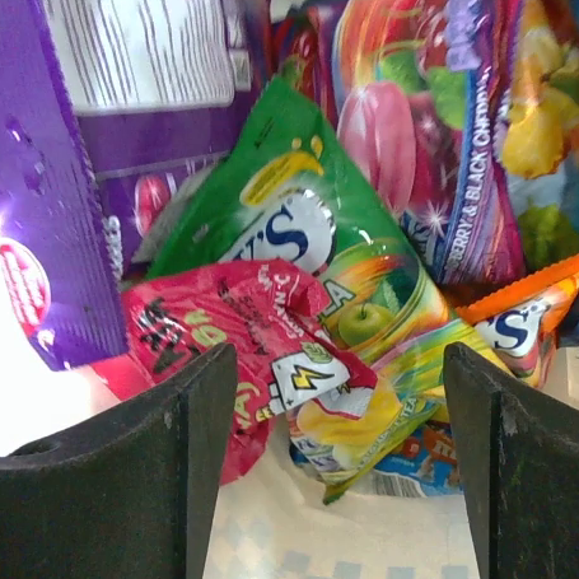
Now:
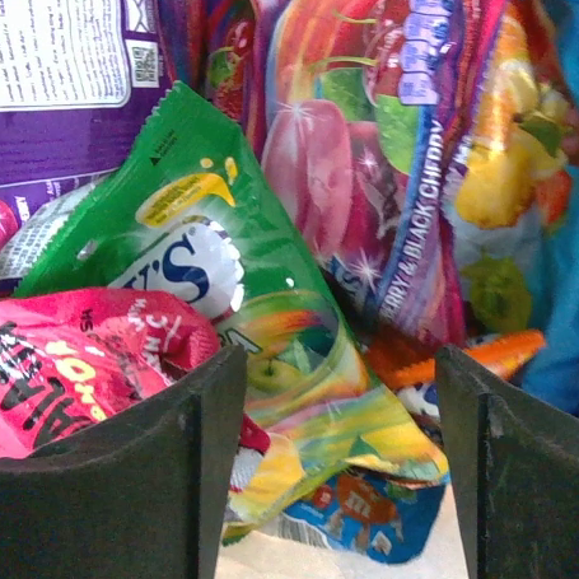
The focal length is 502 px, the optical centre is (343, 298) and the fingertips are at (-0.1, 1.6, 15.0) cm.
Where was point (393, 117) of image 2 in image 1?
[445, 84]
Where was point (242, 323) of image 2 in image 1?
[337, 273]
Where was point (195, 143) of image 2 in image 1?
[288, 126]
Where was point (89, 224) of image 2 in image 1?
[204, 209]
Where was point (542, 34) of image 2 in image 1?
[558, 4]
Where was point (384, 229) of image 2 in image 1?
[446, 180]
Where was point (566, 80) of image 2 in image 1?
out of view
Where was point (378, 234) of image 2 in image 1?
[441, 186]
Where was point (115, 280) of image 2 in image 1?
[224, 255]
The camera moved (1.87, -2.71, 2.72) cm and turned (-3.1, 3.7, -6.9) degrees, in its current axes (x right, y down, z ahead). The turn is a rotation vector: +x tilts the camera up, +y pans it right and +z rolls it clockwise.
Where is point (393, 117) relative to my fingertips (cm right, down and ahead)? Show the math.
In image 1: (445, 84)
Lens distortion: small
Without the rotation = (445, 84) rotated by (3.1, -3.7, 6.9) degrees = (441, 66)
Parallax in y = 66 - 117 = -51 px
Pixels from centre = 66 - 298 = -232 px
Depth = (focal length * move down - pixels from centre * move ahead) / parallax = (502 * (-2.71) - (-232) * 2.72) / (-51) = (-1360.42 - (-631.04)) / (-51) = -729.38 / (-51) = 14.3 cm
Right of the camera = (x - centre x) * depth / focal length = (393 - 343) * 14.3 / 502 = 1.4 cm
Down from the camera = (y - centre y) * depth / focal length = (117 - 298) * 14.3 / 502 = -5.2 cm
From the fingertips = (right, down, depth) - fingertips = (1.4, -5.2, 14.3) - (-0.1, 1.6, 15.0) = (1.5, -6.8, -0.7) cm
Between the fingers? no
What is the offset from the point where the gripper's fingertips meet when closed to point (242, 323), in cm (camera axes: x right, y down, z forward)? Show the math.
In image 1: (337, 273)
Lens distortion: small
Without the rotation = (337, 273) rotated by (3.1, -3.7, 6.9) degrees = (309, 243)
Parallax in y = 243 - 323 = -80 px
Pixels from centre = 243 - 298 = -55 px
Depth = (focal length * move down - pixels from centre * move ahead) / parallax = (502 * (-2.71) - (-55) * 2.72) / (-80) = (-1360.42 - (-149.6)) / (-80) = -1210.82 / (-80) = 15.1 cm
Right of the camera = (x - centre x) * depth / focal length = (242 - 343) * 15.1 / 502 = -3.0 cm
Down from the camera = (y - centre y) * depth / focal length = (323 - 298) * 15.1 / 502 = 0.8 cm
From the fingertips = (right, down, depth) - fingertips = (-3.0, 0.8, 15.1) - (-0.1, 1.6, 15.0) = (-2.9, -0.8, 0.1) cm
Between the fingers? maybe
